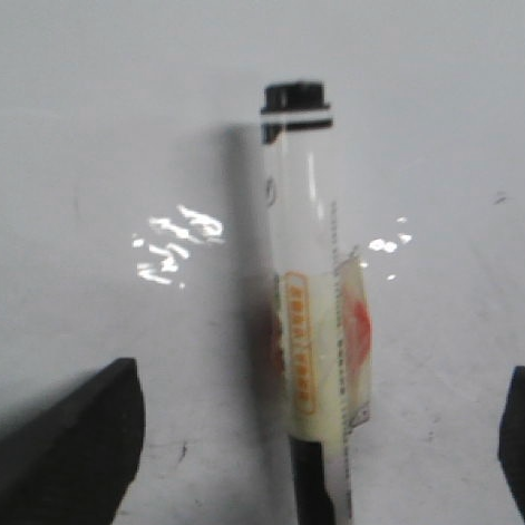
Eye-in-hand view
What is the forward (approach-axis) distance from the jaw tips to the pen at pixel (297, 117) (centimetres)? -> Approximately 1.7 centimetres.
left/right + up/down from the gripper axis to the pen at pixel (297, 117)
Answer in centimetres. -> Left: 0.6 centimetres, up: 5.7 centimetres.
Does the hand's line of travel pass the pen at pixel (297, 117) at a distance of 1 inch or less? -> No.
